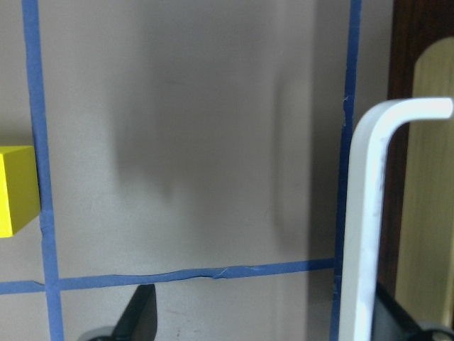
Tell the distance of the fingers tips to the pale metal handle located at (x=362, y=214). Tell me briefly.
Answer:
Measured from the fingertips, the pale metal handle located at (x=362, y=214) is 6.2 centimetres away.
